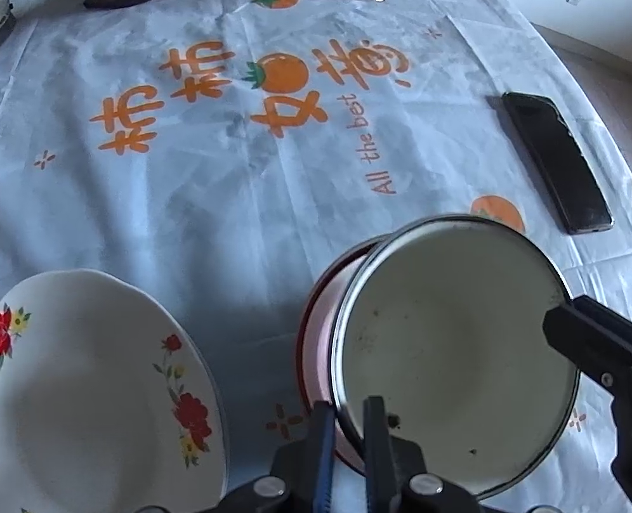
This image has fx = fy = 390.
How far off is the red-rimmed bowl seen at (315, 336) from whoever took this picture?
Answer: about 16.2 cm
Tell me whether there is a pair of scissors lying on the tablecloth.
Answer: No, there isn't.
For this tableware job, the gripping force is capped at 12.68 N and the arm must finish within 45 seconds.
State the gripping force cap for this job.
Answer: 12.68 N
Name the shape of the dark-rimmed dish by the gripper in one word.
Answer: Round
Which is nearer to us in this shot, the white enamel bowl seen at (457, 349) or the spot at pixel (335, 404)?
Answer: the spot at pixel (335, 404)
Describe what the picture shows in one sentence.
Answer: Black gripper parts reach over a table with a pale printed tablecloth, holding a dark-rimmed round dish above a red-rimmed one, with a floral white dish and a black phone nearby.
